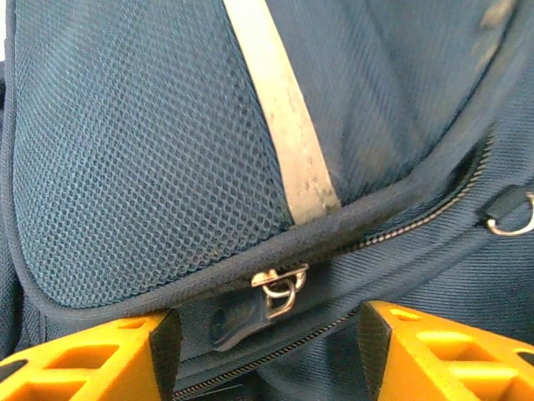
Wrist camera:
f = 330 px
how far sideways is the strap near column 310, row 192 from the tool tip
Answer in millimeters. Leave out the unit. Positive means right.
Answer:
+10
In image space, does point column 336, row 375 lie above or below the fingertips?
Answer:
below
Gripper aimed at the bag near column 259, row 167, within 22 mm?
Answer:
no
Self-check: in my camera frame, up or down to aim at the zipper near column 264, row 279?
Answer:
up
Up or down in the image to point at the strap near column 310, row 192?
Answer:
up
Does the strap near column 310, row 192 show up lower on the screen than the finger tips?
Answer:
no
